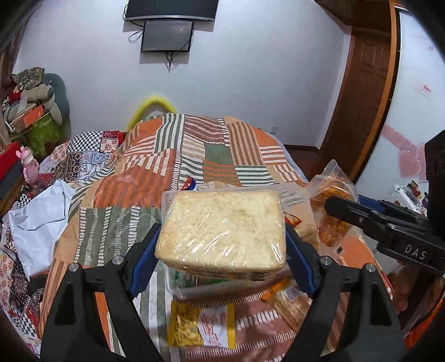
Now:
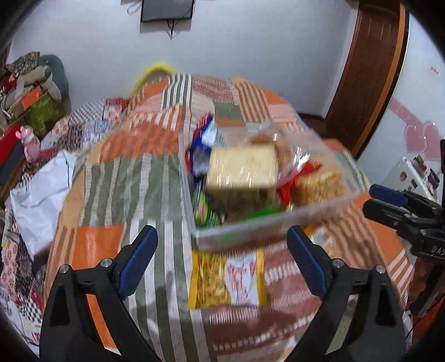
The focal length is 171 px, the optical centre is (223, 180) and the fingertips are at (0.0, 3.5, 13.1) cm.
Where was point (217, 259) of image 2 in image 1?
[192, 308]
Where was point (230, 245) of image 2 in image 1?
[205, 297]
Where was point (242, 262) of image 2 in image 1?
[214, 312]
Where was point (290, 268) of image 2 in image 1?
[261, 318]
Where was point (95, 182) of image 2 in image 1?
[89, 226]
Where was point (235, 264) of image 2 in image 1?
[207, 314]
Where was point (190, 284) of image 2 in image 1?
[169, 326]
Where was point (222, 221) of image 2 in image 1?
[195, 281]
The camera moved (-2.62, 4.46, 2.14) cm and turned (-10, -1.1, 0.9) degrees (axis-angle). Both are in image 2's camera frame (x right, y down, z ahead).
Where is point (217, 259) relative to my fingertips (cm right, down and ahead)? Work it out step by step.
In image 1: (192, 308)
Lens distortion: too large to triangulate
Depth by eye ≈ 17.2 cm
Right of the camera ≈ -0.7 cm
Down from the camera ≈ 8.6 cm
From the fingertips = (right, down, depth) - fingertips = (-0.7, 8.6, 17.2) - (0.0, 3.5, 13.1) = (-0.7, 5.1, 4.1) cm
Between the fingers? no
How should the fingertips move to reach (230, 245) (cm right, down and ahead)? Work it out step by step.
In image 1: (205, 297)
Lens distortion: too large to triangulate
Depth by eye ≈ 20.0 cm
Right of the camera ≈ 0.9 cm
Down from the camera ≈ 8.0 cm
From the fingertips = (right, down, depth) - fingertips = (0.9, 8.0, 20.0) - (0.0, 3.5, 13.1) = (0.9, 4.5, 6.9) cm
Between the fingers? no
